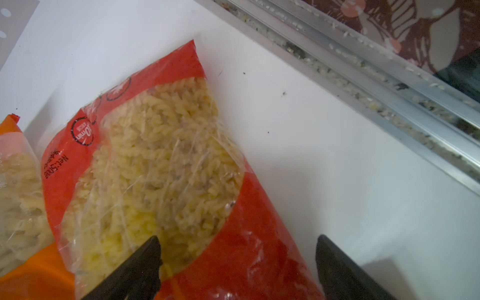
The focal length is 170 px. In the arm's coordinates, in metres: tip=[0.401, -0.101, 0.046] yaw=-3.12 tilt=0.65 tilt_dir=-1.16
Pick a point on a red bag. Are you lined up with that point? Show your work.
Red bag: pixel (166, 160)
Where the gripper would land, going straight down: (249, 225)
Offset right in the picture ≈ -0.044 m
Offset up in the picture ≈ 0.044 m
Picture right, in the arm's axes = (cos(yaw), sin(yaw)) = (cos(-3.12), sin(-3.12)) = (-1.000, -0.022)
Picture up, in the arm's axes = (-sin(yaw), cos(yaw)) = (0.022, -1.000)
Move = offset right * picture right + offset up * picture up = -0.044 * (-1.000, -0.022) + 0.044 * (0.022, -1.000) = (0.045, -0.043) m
New position = tip + move = (0.401, -0.101) + (0.045, -0.043) = (0.446, -0.144) m
Distance to move = sqrt(0.045^2 + (-0.043)^2) = 0.062 m
Lined up (within 0.02 m)? 0.062 >= 0.02, so no
